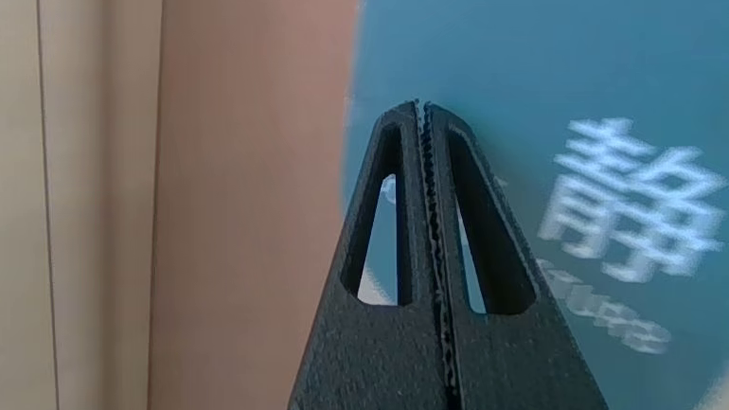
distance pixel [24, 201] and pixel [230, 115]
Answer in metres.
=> 0.16 m.
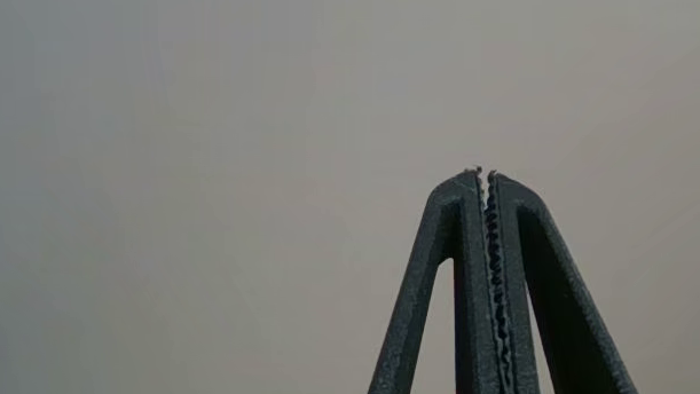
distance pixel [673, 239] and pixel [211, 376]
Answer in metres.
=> 0.44 m.
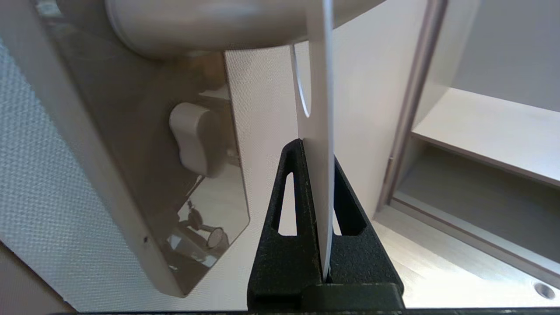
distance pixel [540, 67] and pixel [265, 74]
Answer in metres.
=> 1.26 m.
